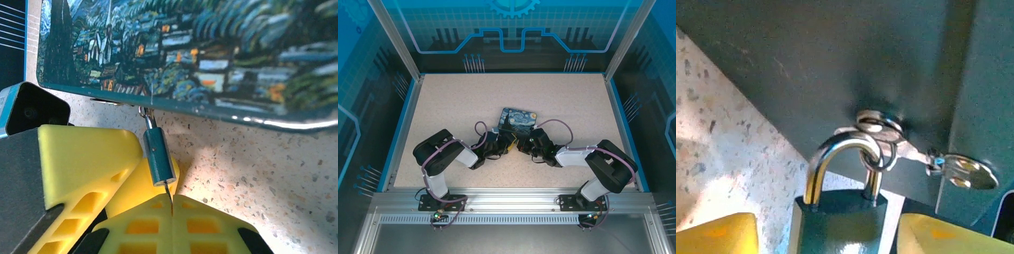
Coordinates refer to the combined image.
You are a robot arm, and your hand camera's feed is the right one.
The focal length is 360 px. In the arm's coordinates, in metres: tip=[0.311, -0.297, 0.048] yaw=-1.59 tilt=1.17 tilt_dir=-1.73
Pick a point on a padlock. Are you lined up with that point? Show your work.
Padlock: pixel (836, 239)
Where the gripper would land, going straight down: (826, 232)
Error right in the image ~ -0.004 m
Error up in the image ~ 0.004 m
Image right, in the arm's axes = (cos(yaw), sin(yaw)) = (cos(-1.59), sin(-1.59)) = (-0.019, -1.000)
Image up, in the arm's axes = (-sin(yaw), cos(yaw)) = (1.000, -0.019)
Move = error right * image right + error up * image up = -0.004 * (-0.019, -1.000) + 0.004 * (1.000, -0.019) = (0.004, 0.004) m
Goal = tip + move = (0.311, -0.297) + (0.004, 0.004) = (0.315, -0.293) m
Length of the move = sqrt(0.004**2 + 0.004**2) = 0.006 m
Lined up (within 0.02 m)? 0.006 < 0.02, so yes
